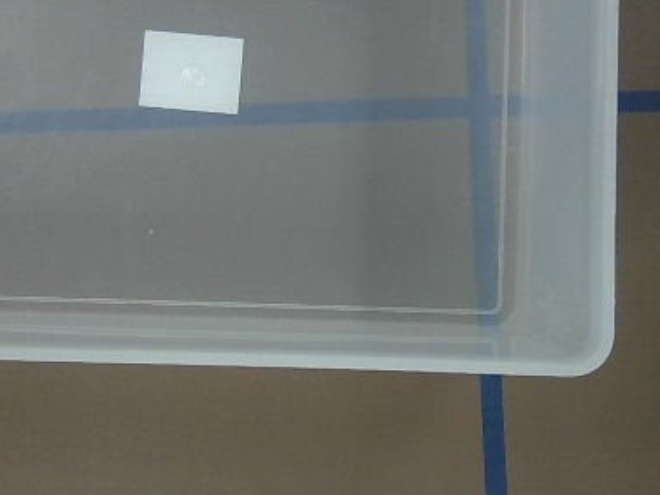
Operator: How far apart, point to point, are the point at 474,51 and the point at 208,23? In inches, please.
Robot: 4.9 inches.
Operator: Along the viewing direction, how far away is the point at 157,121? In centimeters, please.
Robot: 37.6 centimeters.
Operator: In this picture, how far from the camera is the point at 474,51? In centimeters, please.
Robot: 37.8 centimeters.
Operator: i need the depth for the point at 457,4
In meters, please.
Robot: 0.379 meters.
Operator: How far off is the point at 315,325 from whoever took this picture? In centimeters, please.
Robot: 36.8 centimeters.
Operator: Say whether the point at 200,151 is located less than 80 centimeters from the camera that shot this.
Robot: Yes.
